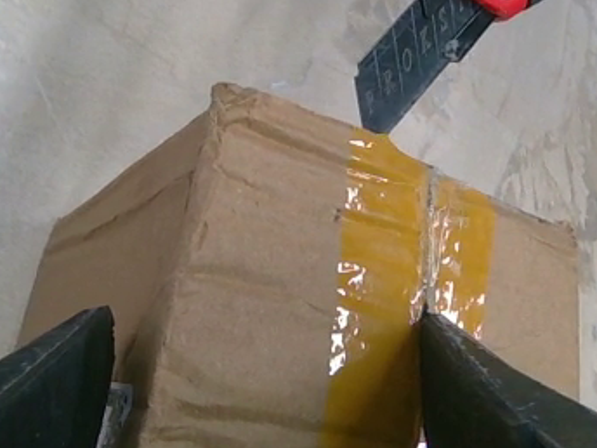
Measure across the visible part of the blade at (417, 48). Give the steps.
Actual size ≈ 1.6 cm
Edge pixels: (393, 28), (442, 69)
Size in the image = √((442 − 393)² + (69 − 28)²) = 64 px
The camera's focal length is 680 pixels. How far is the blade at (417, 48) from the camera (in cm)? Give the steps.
Depth = focal length × actual size ÷ size in the image = 680 × 1.6 ÷ 64 = 17.0 cm
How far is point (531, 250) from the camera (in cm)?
16.5
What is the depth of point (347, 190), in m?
0.136
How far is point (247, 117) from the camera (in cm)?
12.9
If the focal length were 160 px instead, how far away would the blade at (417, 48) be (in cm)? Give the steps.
Depth = focal length × actual size ÷ size in the image = 160 × 1.6 ÷ 64 = 4.0 cm
